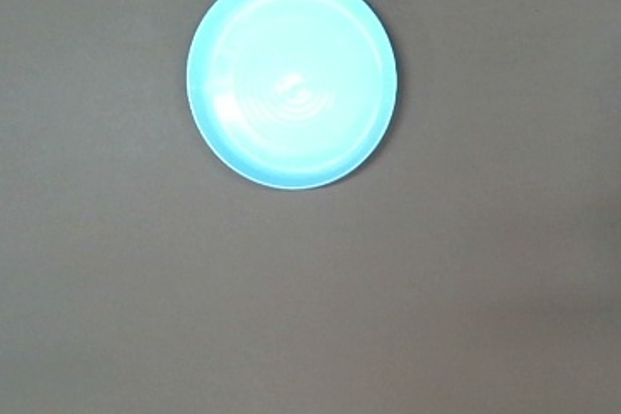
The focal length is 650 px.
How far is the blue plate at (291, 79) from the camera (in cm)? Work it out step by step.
Physical size: about 18.7 cm
Opposite edges: (185, 79), (398, 79)
Size in pixels = 398 - 185 = 213 px
Distance from the camera = focal length * physical size / size in pixels = 650 * 18.7 / 213 = 57.1 cm
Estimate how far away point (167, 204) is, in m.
0.612
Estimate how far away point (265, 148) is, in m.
0.594
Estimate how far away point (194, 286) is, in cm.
62.6
